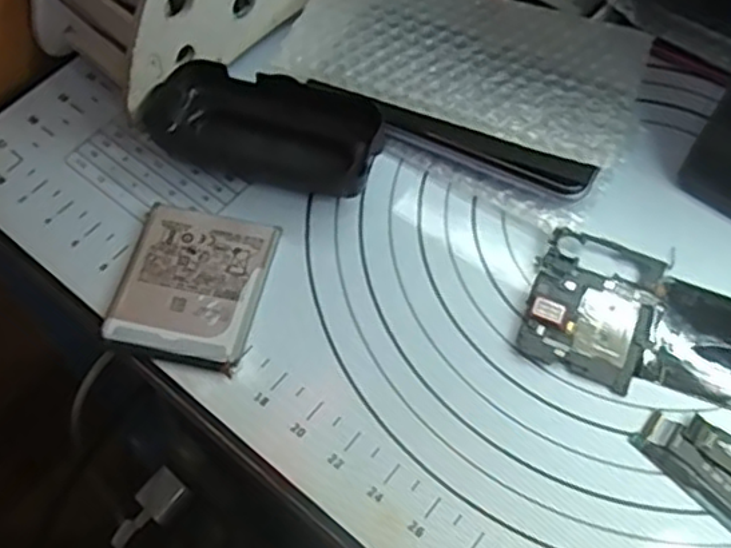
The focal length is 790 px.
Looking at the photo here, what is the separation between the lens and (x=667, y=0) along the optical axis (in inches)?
16.05

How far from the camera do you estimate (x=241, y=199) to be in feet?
1.22

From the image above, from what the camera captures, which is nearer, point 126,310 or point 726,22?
point 126,310

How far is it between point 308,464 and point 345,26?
21.4 cm

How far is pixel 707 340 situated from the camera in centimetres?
33.4

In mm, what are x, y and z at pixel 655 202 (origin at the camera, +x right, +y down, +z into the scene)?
(132, -33, 367)

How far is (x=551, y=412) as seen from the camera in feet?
1.05

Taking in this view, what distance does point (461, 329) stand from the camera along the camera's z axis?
1.111ft

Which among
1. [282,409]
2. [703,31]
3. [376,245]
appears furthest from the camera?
[703,31]

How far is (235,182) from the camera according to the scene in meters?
0.38

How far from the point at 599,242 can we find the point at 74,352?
0.40 meters

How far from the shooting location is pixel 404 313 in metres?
0.34

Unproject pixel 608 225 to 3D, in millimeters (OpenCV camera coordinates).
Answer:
(108, -22, 359)

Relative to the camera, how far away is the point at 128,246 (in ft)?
1.17

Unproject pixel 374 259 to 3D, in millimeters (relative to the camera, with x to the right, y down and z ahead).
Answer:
(3, -7, 357)

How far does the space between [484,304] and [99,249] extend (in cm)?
17.6

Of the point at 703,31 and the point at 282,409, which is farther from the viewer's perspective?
the point at 703,31

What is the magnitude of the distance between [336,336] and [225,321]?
1.88 inches

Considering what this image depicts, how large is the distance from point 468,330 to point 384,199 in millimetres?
77

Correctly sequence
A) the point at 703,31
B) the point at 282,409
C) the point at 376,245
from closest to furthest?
1. the point at 282,409
2. the point at 376,245
3. the point at 703,31

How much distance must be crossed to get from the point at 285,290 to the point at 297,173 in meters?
0.06

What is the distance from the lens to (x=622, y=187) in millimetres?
369

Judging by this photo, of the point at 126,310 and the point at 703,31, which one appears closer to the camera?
the point at 126,310
